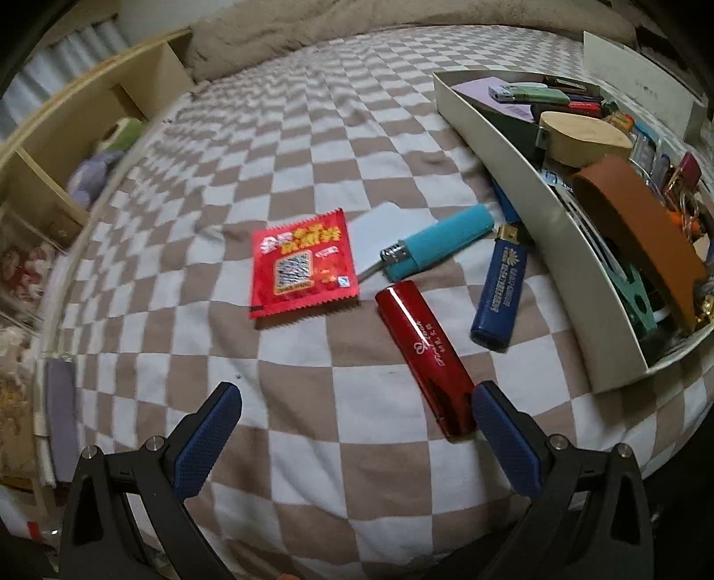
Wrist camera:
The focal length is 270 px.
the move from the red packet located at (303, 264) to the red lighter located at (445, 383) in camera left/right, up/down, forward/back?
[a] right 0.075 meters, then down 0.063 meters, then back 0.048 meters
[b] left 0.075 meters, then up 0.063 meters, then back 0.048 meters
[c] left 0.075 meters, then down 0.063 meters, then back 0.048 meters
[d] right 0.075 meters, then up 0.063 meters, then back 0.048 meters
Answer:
[a] right 0.075 meters, then down 0.063 meters, then back 0.048 meters
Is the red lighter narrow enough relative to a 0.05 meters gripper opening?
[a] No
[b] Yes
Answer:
[b] Yes
